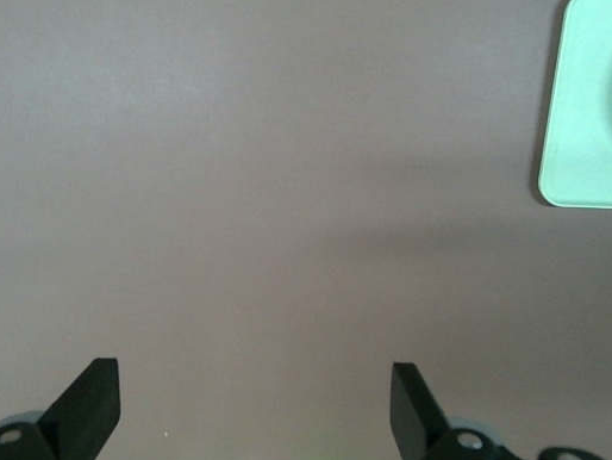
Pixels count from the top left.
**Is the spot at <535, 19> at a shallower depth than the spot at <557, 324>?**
yes

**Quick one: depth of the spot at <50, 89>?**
544mm

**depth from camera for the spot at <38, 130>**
555mm

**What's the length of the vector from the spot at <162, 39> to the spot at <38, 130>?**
193mm

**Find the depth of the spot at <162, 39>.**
538mm

